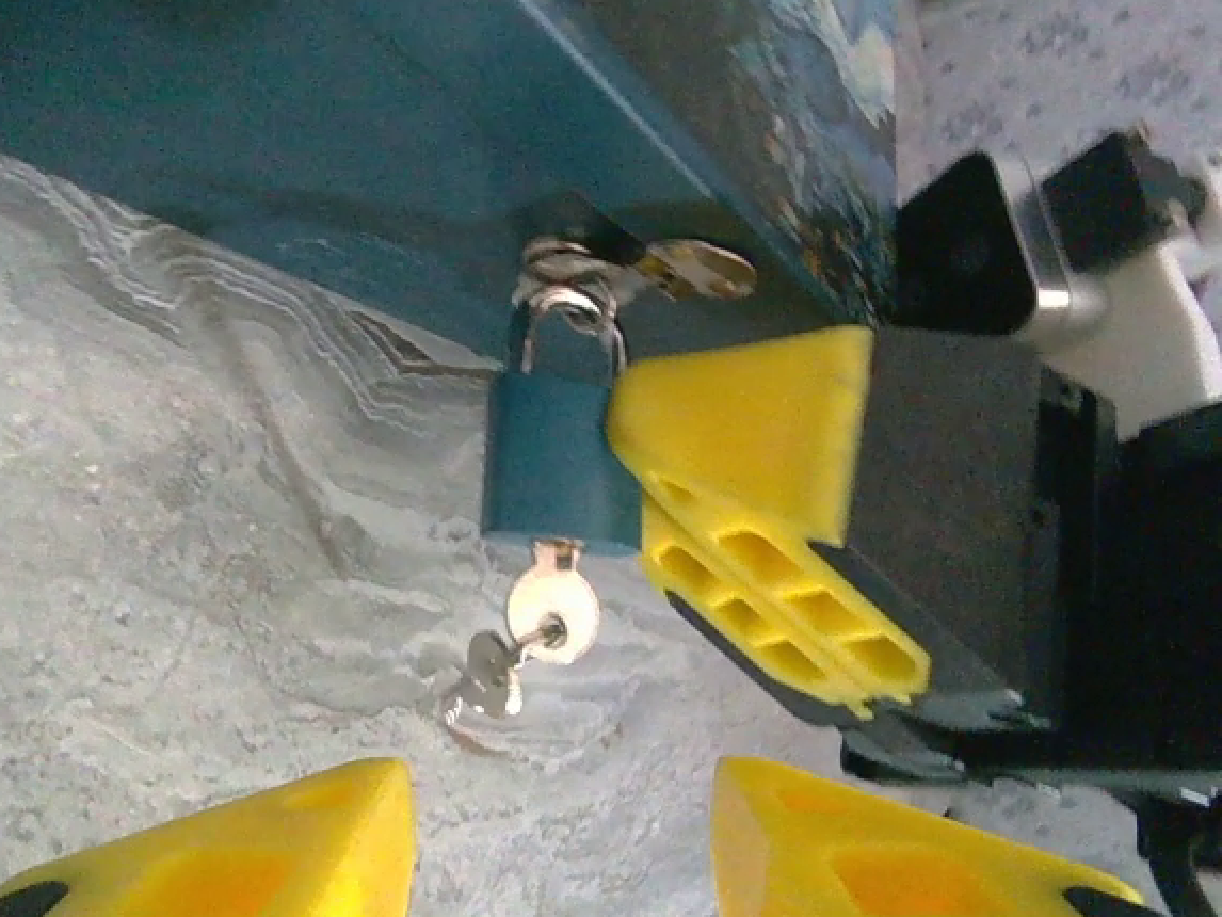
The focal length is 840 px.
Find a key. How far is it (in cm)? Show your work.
Location: (551, 593)
Edges: (546, 663), (561, 542)
Size in pixels = √((561 - 546)² + (663 - 542)²) = 122 px
Physical size ≈ 1.8 cm
Depth = focal length · physical size / size in pixels = 840 · 1.8 / 122 = 12.4 cm
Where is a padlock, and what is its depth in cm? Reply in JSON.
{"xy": [555, 483], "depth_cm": 12.1}
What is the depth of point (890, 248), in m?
0.176
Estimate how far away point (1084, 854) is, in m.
0.637
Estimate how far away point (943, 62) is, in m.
0.745
